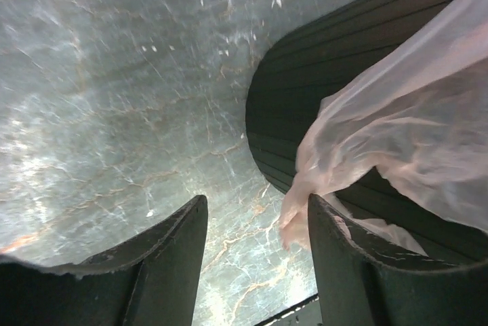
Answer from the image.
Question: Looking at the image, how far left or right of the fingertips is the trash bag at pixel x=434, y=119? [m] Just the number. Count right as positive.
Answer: +0.066

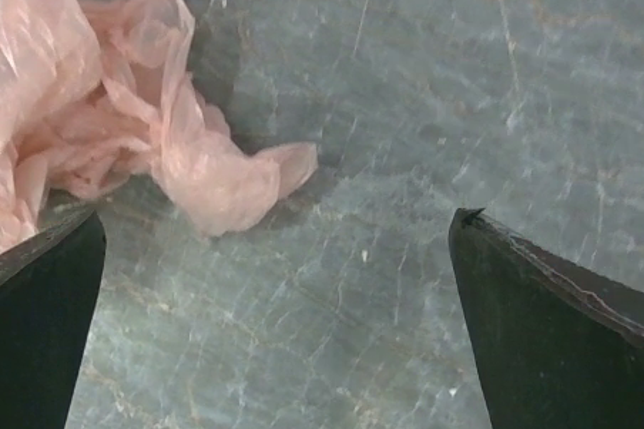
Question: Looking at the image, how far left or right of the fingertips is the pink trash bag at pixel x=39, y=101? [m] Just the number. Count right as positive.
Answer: -0.092

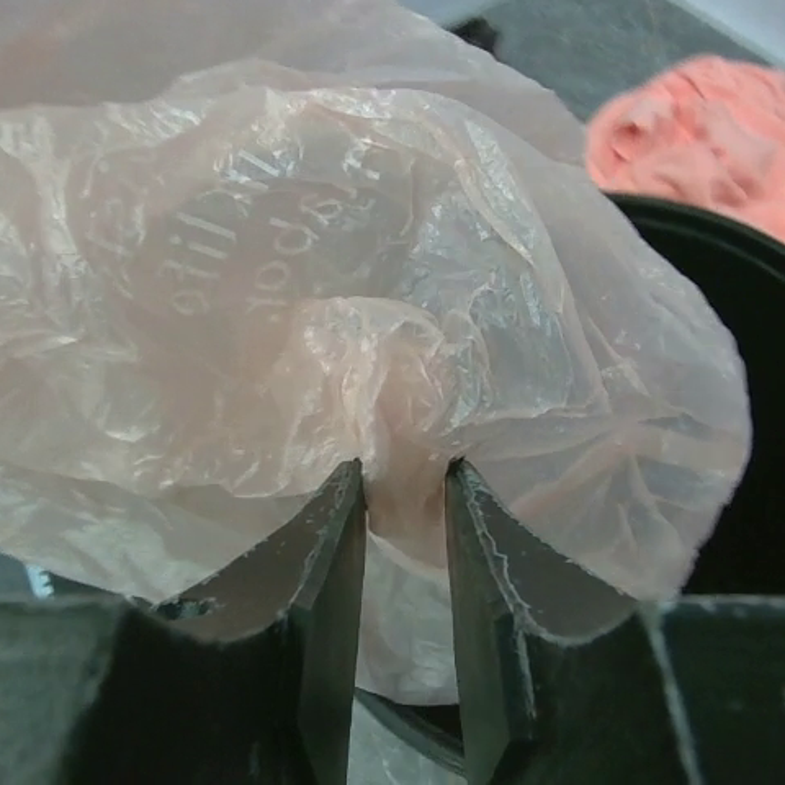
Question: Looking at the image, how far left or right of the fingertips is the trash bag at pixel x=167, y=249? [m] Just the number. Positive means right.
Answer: -0.050

